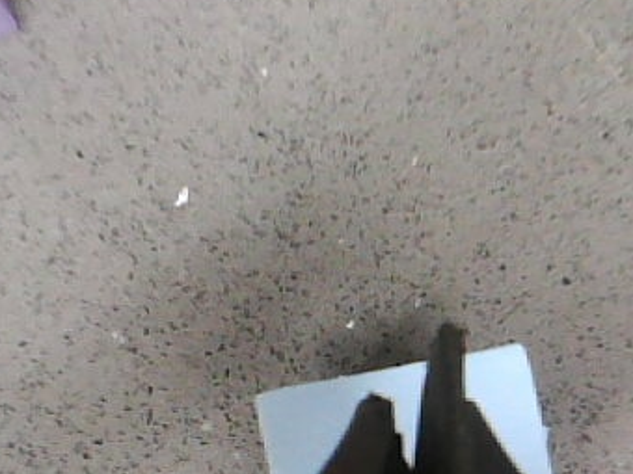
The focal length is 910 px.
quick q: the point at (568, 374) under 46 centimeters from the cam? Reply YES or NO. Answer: YES
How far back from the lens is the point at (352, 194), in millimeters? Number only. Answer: 323
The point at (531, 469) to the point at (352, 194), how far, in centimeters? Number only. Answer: 15.5
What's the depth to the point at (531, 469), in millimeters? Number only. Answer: 185
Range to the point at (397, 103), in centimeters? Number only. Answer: 33.1
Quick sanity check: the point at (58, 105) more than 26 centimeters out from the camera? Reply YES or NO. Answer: YES
